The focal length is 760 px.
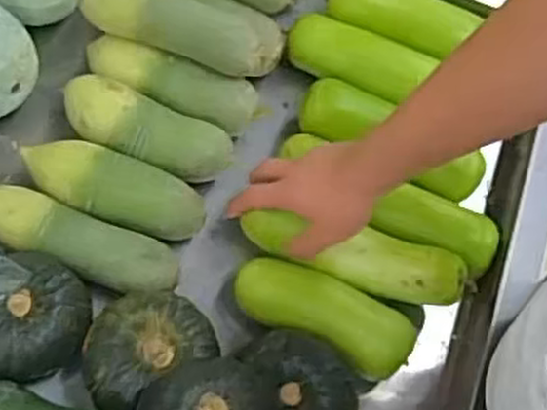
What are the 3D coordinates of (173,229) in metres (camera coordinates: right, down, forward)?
(-0.092, 0.022, 0.683)

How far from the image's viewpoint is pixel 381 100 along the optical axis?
2.463 ft

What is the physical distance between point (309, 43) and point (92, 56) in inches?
8.66

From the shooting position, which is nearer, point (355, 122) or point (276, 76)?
point (355, 122)

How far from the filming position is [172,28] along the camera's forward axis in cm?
71.5

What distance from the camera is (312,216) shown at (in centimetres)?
63.0

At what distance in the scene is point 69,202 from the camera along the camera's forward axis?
0.667 m

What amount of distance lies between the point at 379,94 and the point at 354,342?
0.260 m

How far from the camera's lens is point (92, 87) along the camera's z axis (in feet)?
2.319

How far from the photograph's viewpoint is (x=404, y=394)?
0.693 m

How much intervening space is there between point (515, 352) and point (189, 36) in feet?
1.327

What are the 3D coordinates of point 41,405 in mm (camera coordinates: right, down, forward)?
(-183, 158, 581)

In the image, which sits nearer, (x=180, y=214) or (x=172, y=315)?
(x=172, y=315)

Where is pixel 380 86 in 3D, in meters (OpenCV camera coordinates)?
(0.105, -0.118, 0.775)

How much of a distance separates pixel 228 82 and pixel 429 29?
0.224 meters

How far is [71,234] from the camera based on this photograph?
647 mm

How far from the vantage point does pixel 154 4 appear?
2.317 ft

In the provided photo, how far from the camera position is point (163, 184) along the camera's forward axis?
68.5 cm

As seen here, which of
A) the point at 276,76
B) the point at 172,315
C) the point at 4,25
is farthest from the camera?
the point at 276,76

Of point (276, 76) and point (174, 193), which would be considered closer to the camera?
point (174, 193)

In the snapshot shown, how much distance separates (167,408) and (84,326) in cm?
13.2

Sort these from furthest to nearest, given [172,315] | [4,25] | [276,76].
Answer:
[276,76] → [4,25] → [172,315]

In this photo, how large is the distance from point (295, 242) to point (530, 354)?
23.2cm
